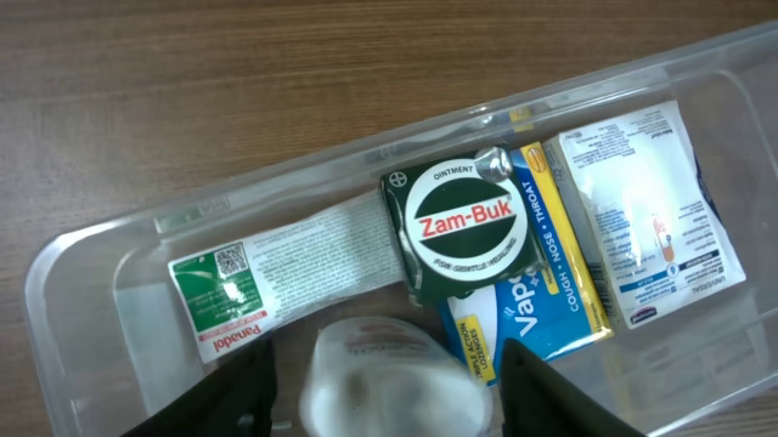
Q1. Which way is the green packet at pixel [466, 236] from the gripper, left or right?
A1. Looks like right.

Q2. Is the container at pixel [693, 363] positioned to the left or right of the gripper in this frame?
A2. right

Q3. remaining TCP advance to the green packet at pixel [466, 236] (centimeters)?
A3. Approx. 8.1 cm.

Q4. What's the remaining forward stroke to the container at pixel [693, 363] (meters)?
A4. 0.114 m or so.

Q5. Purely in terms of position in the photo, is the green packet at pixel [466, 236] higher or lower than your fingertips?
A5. The green packet at pixel [466, 236] is higher in the photo.

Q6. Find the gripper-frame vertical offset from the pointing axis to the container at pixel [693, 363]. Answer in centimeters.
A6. Move the gripper 12.1 cm down.

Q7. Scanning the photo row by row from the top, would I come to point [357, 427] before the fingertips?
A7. No.

